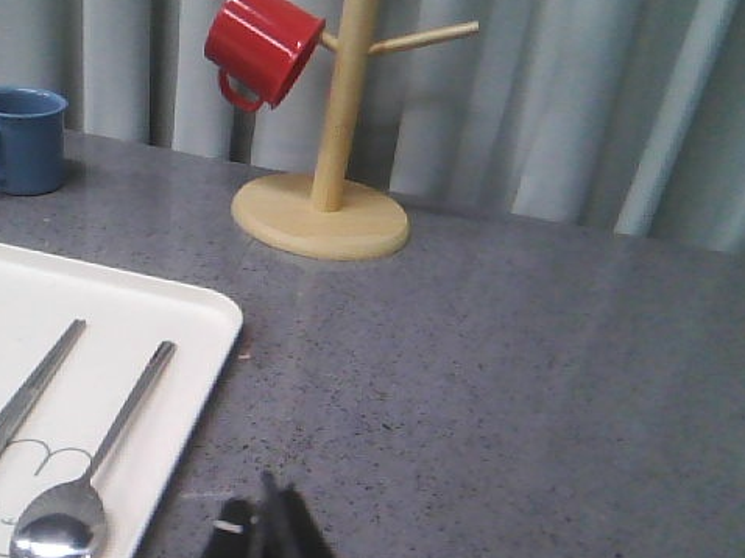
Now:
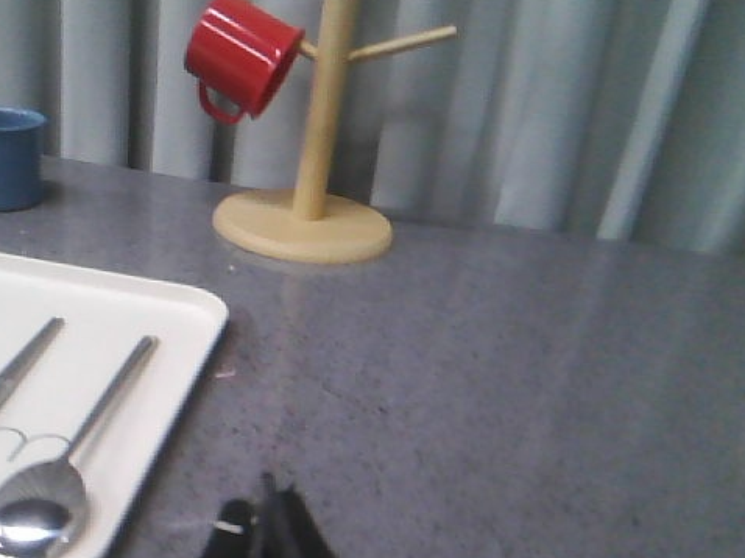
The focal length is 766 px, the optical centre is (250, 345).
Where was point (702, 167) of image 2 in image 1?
[725, 166]
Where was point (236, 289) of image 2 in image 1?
[251, 288]
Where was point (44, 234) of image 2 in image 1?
[67, 223]
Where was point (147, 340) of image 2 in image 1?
[165, 346]
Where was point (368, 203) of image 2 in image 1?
[387, 190]
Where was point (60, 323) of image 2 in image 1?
[82, 325]
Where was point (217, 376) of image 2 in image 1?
[230, 386]
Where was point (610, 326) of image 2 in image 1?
[616, 336]
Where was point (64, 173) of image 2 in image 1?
[86, 151]
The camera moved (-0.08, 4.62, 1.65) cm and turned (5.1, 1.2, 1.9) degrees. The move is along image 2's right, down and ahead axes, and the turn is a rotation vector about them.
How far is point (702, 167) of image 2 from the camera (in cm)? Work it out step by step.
In image 1: (725, 166)
Lens distortion: small
Without the rotation = (725, 166) rotated by (-5.1, -1.2, -1.9) degrees = (690, 224)
Disparity in y = 224 - 167 = 57 px
Pixels from centre = 224 - 345 = -121 px
Depth = (focal length * move down - pixels from centre * move ahead) / disparity = (766 * 4.62 - (-121) * 1.65) / 57 = (3538.92 - (-199.65)) / 57 = 3738.57 / 57 = 65.6 cm
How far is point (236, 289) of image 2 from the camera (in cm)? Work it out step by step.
In image 1: (251, 288)
Lens distortion: small
Without the rotation = (251, 288) rotated by (-5.1, -1.2, -1.9) degrees = (234, 357)
Disparity in y = 357 - 289 = 68 px
Pixels from centre = 357 - 345 = 12 px
Depth = (focal length * move down - pixels from centre * move ahead) / disparity = (766 * 4.62 - 12 * 1.65) / 68 = (3538.92 - 19.8) / 68 = 3519.12 / 68 = 51.8 cm
